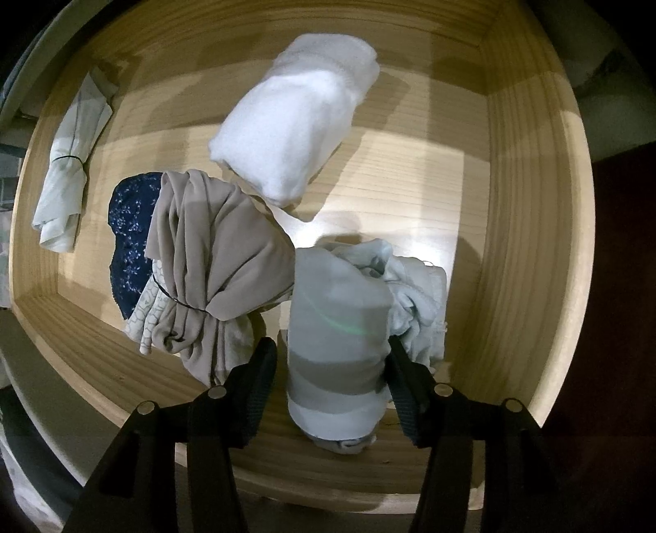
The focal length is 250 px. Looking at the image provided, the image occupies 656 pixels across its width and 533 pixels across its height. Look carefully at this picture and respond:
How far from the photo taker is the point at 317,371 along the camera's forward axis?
9.9 centimetres

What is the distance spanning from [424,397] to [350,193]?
23.5cm

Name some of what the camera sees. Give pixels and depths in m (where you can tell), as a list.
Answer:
- wooden drawer (525, 229)
- grey roll (336, 336): 0.096 m
- white roll (295, 119)

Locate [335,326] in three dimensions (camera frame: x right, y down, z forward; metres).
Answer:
(0.003, 0.019, 0.096)

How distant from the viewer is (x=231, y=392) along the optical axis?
7.5 centimetres

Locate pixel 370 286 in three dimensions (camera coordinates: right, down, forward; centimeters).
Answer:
(1.7, 0.4, 9.8)

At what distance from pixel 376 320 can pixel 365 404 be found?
0.04 m

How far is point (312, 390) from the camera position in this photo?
0.10 meters

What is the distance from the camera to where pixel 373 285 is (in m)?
0.10

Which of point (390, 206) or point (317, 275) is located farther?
point (390, 206)

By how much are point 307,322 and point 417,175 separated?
235mm

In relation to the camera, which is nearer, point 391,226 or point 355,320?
point 355,320

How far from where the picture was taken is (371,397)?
0.342ft

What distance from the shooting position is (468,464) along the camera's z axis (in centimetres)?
4.3

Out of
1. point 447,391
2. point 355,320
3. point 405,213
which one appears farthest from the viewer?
point 405,213

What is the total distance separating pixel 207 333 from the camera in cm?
20.9

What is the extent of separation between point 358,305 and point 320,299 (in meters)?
0.01

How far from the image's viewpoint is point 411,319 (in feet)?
0.36
